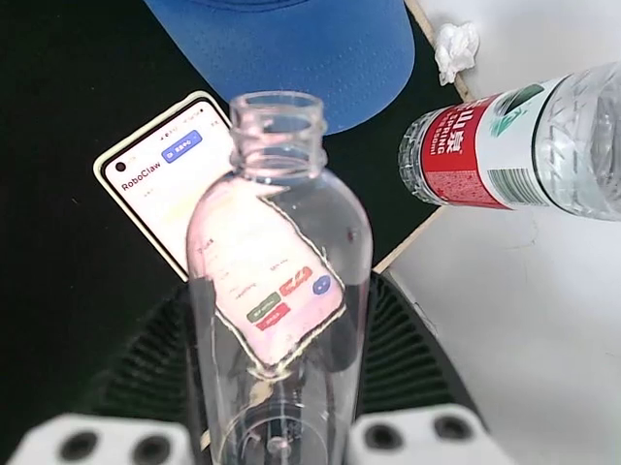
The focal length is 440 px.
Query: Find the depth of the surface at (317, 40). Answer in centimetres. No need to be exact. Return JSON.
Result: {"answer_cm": 25}
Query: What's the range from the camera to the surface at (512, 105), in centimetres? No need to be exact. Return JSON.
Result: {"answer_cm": 20}
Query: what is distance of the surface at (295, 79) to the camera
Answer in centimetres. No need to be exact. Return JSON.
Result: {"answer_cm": 25}
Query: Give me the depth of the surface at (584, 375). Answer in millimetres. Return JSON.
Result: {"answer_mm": 375}
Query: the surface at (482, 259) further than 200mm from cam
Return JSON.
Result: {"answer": true}
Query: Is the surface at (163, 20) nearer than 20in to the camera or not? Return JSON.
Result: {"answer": true}
